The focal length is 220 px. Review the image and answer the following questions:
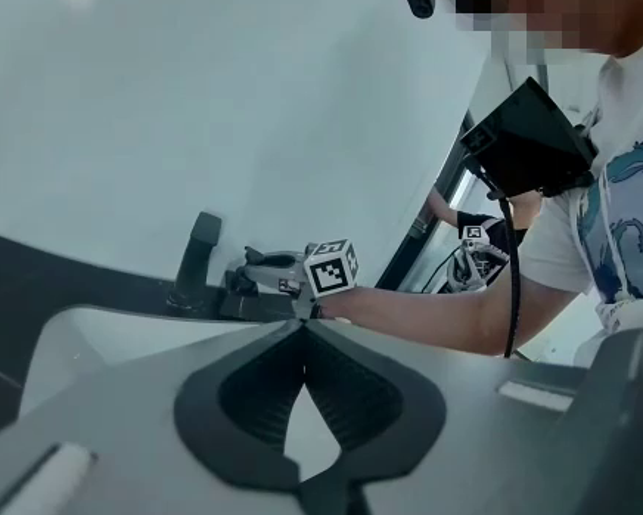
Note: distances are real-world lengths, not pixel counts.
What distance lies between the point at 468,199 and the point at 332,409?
7.344ft

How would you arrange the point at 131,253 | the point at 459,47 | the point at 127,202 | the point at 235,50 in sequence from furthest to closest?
the point at 459,47
the point at 131,253
the point at 127,202
the point at 235,50

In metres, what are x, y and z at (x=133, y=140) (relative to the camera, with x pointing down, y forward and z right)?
(-0.173, 0.251, -0.299)

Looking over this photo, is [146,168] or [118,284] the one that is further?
[118,284]

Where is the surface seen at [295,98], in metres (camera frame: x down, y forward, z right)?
(-0.301, 0.352, -0.046)

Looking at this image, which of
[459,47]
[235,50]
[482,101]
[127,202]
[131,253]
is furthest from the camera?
[482,101]

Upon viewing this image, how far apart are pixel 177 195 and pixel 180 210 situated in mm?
29

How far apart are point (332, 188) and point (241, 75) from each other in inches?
12.50

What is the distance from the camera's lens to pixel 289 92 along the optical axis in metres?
0.340

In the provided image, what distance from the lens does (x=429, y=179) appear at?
73.9cm

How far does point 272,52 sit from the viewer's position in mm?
280

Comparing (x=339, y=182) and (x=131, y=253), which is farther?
(x=339, y=182)

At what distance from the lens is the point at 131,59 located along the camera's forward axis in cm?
17.9

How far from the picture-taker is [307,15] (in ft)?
0.863

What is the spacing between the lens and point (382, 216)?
689 mm

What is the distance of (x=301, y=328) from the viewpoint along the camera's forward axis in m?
0.104

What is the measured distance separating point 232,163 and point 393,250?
65.7 cm

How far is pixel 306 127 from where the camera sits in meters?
0.398

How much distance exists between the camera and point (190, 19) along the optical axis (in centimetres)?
18.7

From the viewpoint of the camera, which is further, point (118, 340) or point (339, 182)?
point (339, 182)

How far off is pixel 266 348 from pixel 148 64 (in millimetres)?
413

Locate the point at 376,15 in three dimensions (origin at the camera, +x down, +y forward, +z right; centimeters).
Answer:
(-53.2, 31.6, 14.0)

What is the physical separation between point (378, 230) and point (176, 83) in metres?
0.659
